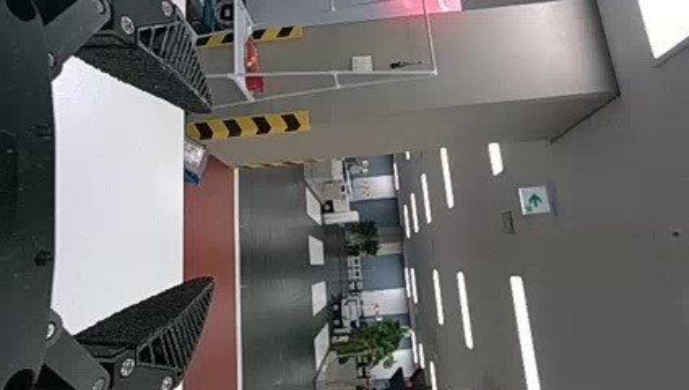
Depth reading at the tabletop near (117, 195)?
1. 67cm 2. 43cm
2
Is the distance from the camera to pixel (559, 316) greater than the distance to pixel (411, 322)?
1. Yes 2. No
2
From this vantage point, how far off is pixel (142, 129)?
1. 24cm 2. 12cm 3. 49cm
3
